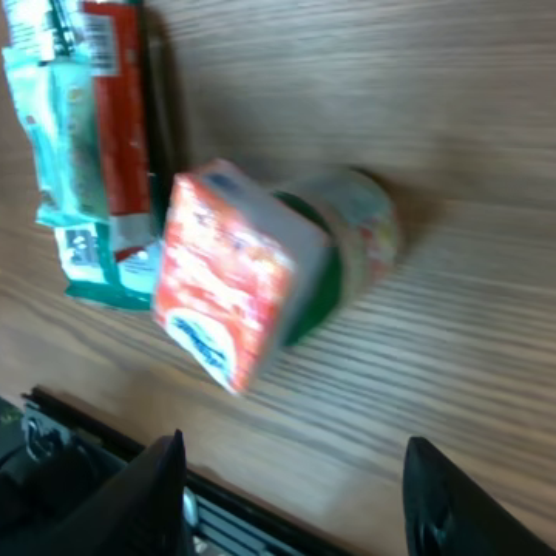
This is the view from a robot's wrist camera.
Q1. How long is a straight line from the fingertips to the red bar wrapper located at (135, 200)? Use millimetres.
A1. Measured from the fingertips, the red bar wrapper located at (135, 200) is 259 mm away.

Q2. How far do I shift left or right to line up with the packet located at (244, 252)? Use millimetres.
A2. The TCP must translate sideways to align with the packet located at (244, 252), by 16 mm to the left.

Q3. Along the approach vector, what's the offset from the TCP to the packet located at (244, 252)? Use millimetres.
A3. Along the gripper's pointing direction, the packet located at (244, 252) lies ahead of the fingertips by 79 mm.

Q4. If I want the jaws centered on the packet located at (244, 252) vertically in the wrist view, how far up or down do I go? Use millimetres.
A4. Seen from the wrist camera, the packet located at (244, 252) sits off the gripper axis vertically, at 11 mm up.

